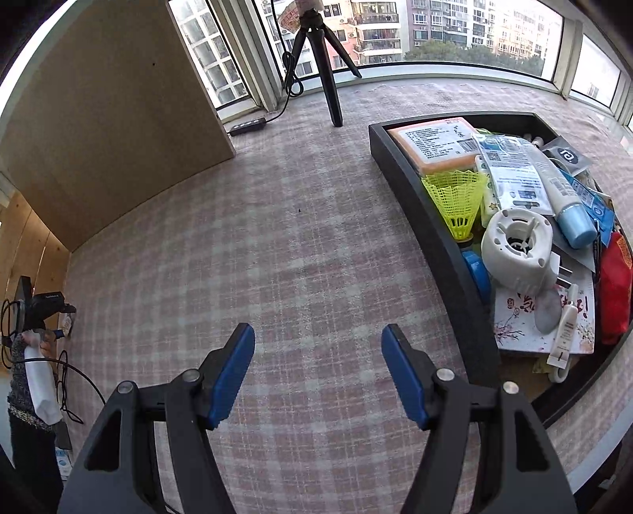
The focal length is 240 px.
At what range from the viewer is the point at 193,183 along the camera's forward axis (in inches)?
13.19

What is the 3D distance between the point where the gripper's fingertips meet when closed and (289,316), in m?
0.10

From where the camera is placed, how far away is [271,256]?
0.815 feet

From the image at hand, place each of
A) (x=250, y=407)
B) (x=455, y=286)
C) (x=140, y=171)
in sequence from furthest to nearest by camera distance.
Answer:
(x=140, y=171), (x=250, y=407), (x=455, y=286)

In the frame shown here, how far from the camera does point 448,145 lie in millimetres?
204

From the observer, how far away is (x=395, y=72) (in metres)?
0.35

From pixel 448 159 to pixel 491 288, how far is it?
12.8 cm

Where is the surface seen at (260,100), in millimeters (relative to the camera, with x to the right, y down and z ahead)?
(-105, -301, 367)

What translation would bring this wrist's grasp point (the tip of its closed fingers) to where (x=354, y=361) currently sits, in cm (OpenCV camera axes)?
(3.0, 4.6, 6.3)

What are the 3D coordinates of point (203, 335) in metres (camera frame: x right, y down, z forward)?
(-0.119, 0.075, 0.227)

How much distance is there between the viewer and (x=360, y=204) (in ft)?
0.83

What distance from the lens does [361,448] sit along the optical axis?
0.16 metres

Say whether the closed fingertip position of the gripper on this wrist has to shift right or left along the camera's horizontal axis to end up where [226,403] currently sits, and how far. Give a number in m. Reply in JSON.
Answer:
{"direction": "left", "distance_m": 0.033}

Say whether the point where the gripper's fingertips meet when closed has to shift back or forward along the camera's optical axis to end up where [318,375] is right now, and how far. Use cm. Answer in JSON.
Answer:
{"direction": "forward", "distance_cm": 6.3}

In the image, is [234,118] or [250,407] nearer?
[250,407]

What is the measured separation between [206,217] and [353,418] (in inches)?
11.26

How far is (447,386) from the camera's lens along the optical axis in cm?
6.5

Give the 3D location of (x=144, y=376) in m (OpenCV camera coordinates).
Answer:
(-0.212, 0.139, 0.219)

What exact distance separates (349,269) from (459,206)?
0.11 metres

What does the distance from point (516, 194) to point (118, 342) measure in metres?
0.49

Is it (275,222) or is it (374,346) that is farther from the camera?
(275,222)

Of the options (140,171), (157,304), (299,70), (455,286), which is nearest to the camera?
(455,286)

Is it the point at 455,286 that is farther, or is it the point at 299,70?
the point at 299,70

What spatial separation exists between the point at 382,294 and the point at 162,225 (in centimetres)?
32.1

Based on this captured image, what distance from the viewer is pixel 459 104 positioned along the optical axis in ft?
1.01

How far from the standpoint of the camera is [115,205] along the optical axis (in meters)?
0.34

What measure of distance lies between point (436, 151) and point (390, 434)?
263mm
